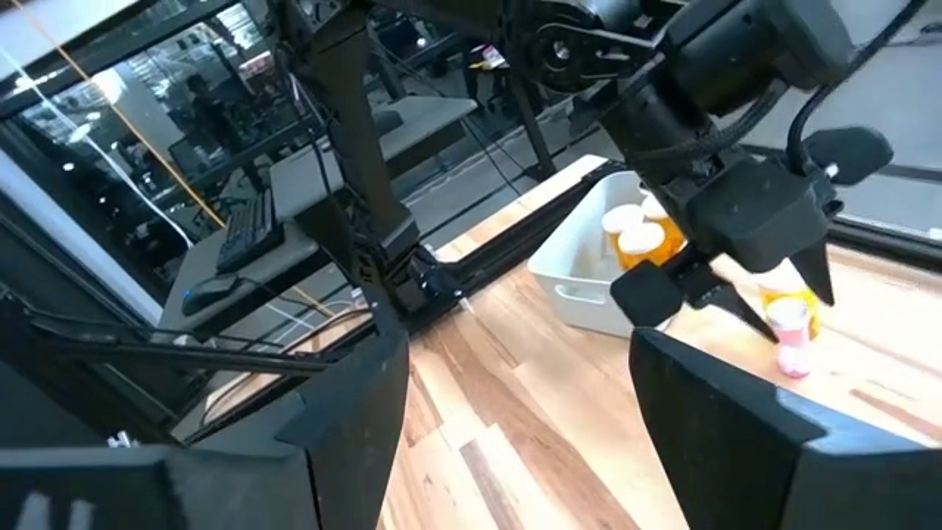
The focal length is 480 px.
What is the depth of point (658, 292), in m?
0.35
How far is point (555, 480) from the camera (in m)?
0.39
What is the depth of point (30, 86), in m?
2.75
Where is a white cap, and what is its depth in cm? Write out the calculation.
Position in the image: (639, 240)
Endpoints: (620, 249), (663, 229)
Size in the image = √((663 − 620)² + (249 − 229)²) = 47 px
Physical size ≈ 4.7 cm
Distance = focal length × physical size ÷ size in the image = 480 × 4.7 ÷ 47 = 48.0 cm
